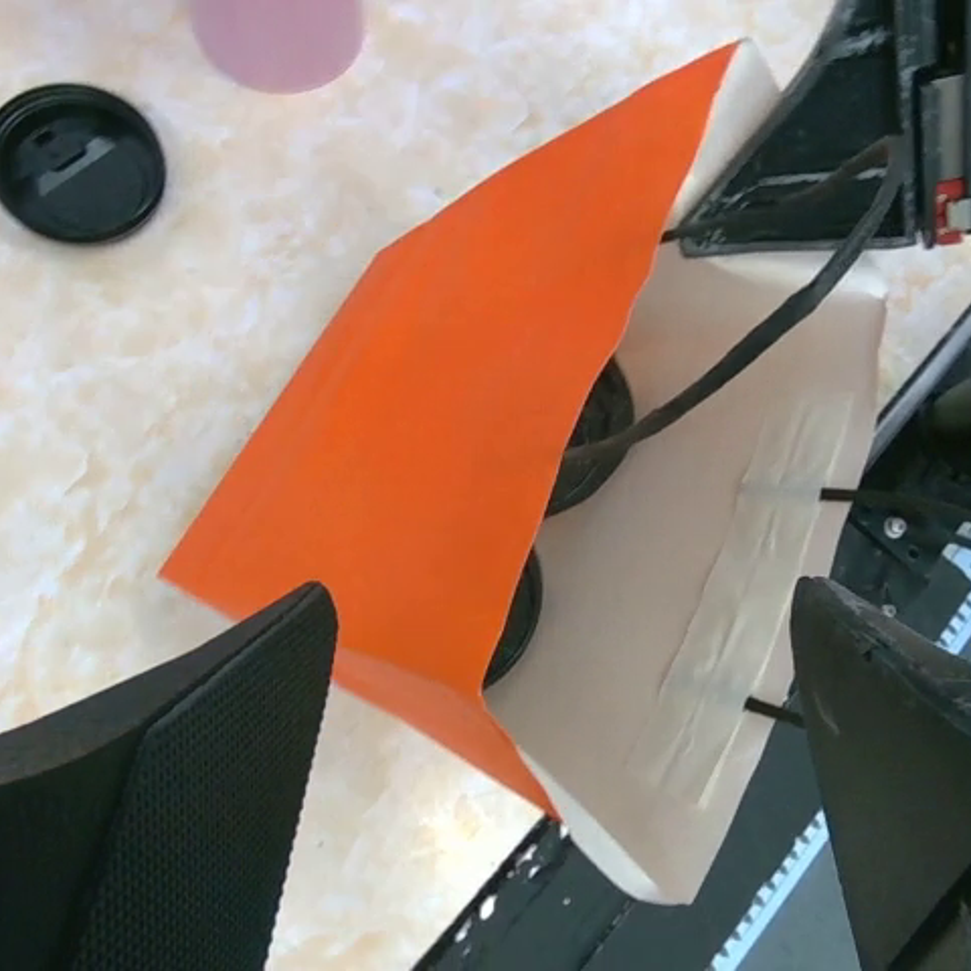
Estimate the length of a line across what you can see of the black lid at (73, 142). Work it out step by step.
Physical size ~ 9.0 cm
Opposite edges: (73, 85), (73, 241)
Size in the image = 241 - 85 = 156 px
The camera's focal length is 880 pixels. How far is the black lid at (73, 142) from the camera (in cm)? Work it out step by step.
Depth = focal length * physical size / size in the image = 880 * 9.0 / 156 = 50.8 cm
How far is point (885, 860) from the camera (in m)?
0.104
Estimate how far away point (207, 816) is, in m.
0.094
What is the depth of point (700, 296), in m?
0.345
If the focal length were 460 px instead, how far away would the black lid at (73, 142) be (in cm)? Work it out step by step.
Depth = focal length * physical size / size in the image = 460 * 9.0 / 156 = 26.5 cm
